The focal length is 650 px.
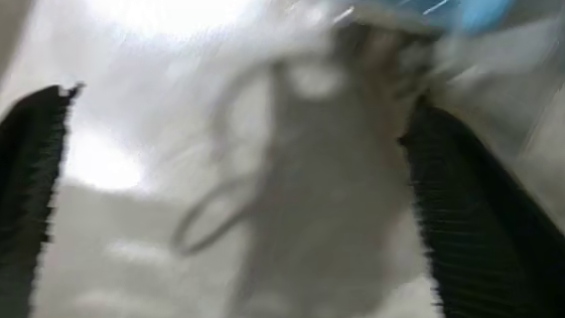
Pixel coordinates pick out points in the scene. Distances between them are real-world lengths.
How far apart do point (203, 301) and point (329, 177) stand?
0.474 feet

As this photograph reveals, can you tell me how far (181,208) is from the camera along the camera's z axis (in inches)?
19.97

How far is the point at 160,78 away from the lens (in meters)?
0.48

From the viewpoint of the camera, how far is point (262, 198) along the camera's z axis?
509mm

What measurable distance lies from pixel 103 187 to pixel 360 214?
7.93 inches

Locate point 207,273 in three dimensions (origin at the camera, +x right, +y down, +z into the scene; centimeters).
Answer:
(-6.2, 9.2, 52.2)

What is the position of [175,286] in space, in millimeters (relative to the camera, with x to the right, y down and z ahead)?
(-89, 104, 524)

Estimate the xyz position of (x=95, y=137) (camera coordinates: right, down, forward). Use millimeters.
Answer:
(-147, -17, 489)

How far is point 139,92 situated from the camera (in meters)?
0.48

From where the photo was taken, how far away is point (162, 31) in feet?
1.54

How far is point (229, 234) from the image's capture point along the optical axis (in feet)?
1.69

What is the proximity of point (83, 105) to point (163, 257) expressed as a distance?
0.455 feet

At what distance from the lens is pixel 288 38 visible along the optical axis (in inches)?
18.78

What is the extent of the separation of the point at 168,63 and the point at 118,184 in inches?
4.12

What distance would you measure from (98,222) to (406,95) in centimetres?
25.5

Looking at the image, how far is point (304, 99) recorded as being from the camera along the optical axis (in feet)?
1.61

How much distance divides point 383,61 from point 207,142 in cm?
14.1

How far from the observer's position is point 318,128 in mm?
496
